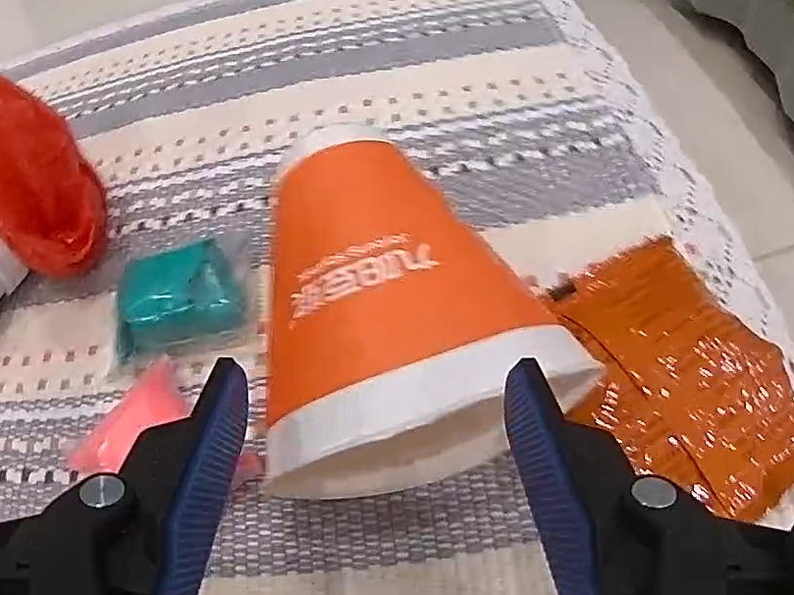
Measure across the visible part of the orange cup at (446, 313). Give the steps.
True span ~ 8.8 cm
Edge pixels: (266, 313), (554, 313)
Apparent span = 554 - 266 = 288 px
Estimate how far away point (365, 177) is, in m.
0.200
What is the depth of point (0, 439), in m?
0.207
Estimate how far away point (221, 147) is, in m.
0.305
